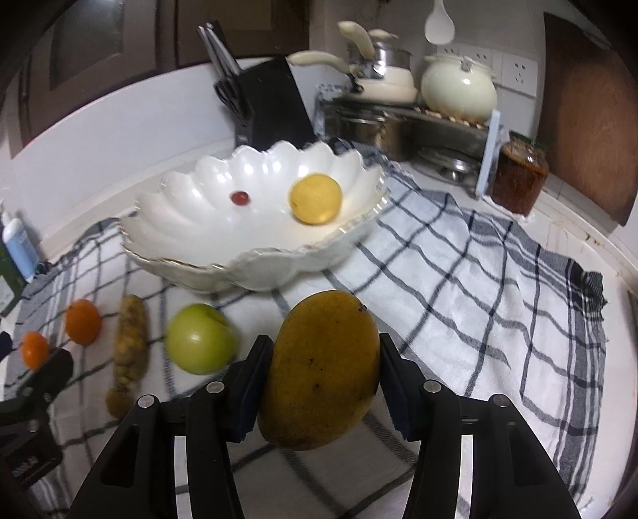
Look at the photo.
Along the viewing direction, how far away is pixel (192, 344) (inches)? 5.1 in
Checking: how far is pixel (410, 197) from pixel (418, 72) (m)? 0.413 m
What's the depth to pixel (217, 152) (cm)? 45.0 cm
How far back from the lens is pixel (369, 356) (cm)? 9.5 cm
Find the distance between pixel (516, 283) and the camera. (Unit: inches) 7.7 in
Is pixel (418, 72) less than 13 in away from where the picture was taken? no
